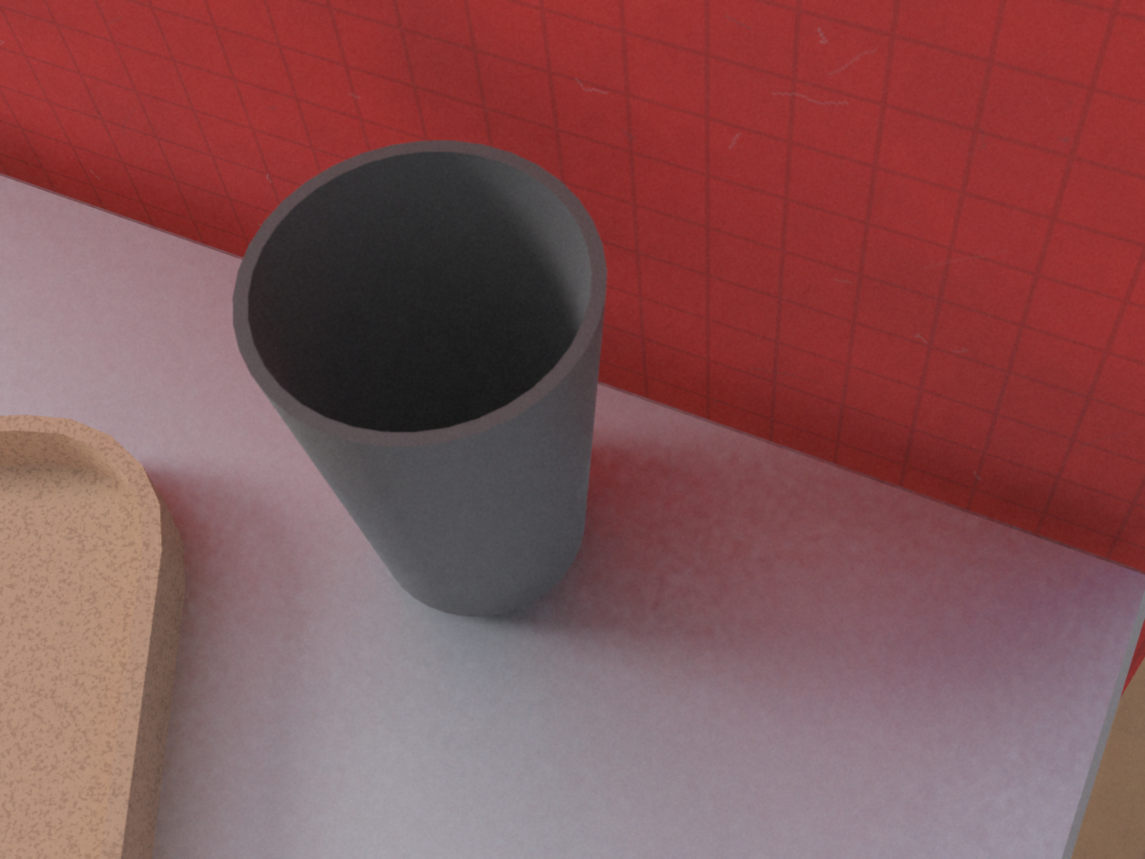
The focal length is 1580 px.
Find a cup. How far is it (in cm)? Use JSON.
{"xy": [437, 341], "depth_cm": 36.7}
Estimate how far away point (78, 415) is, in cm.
41.3
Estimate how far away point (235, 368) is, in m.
0.417
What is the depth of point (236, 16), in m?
0.373
